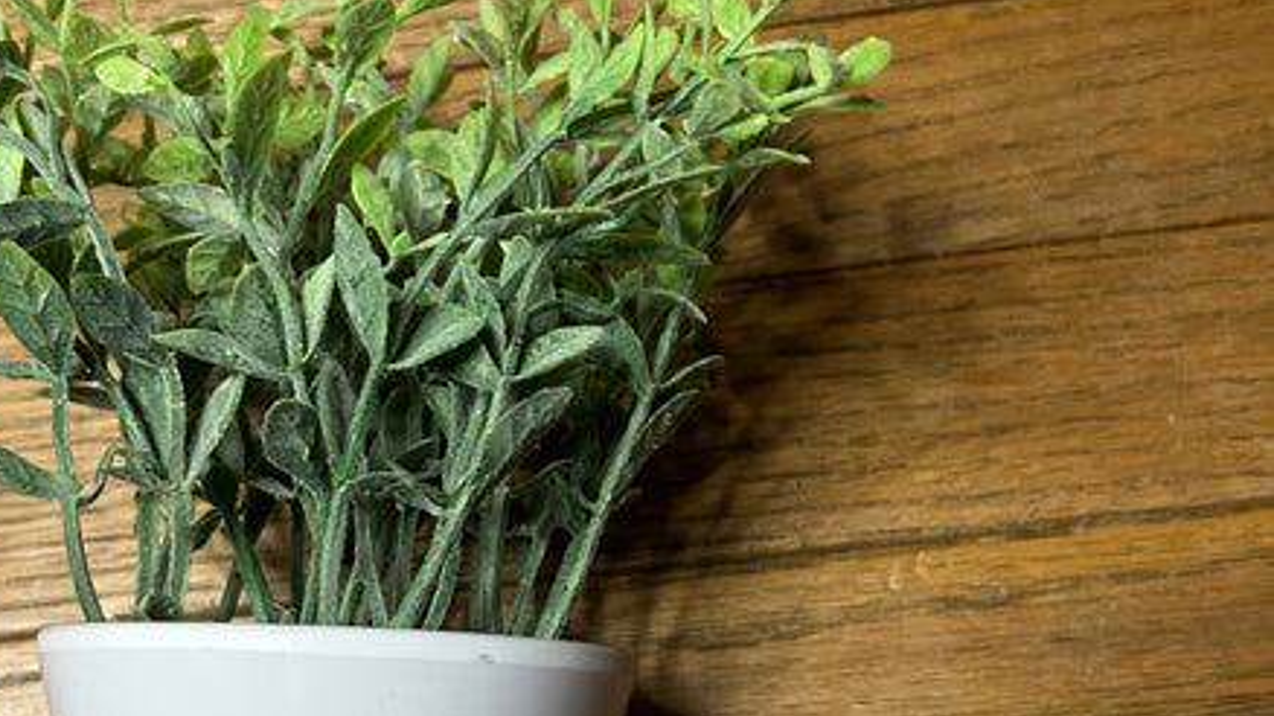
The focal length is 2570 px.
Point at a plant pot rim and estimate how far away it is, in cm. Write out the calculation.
Position in the image: (335, 644)
Edges: (39, 633), (626, 656)
Size in the image = sqrt((626 - 39)^2 + (656 - 633)^2) = 587 px
Actual size ≈ 9.6 cm
Distance from the camera = focal length * actual size / size in the image = 2570 * 9.6 / 587 = 42.0 cm
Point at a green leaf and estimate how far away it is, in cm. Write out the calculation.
Position in the image: (362, 283)
Edges: (341, 208), (379, 359)
Size in the image = sqrt((379 - 341)^2 + (359 - 208)^2) = 156 px
Actual size ≈ 2.5 cm
Distance from the camera = focal length * actual size / size in the image = 2570 * 2.5 / 156 = 41.2 cm
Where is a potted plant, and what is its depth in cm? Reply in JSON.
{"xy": [330, 493], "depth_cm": 42.4}
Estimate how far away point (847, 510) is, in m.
0.506
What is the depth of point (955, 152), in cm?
52.2
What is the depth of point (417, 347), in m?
0.417
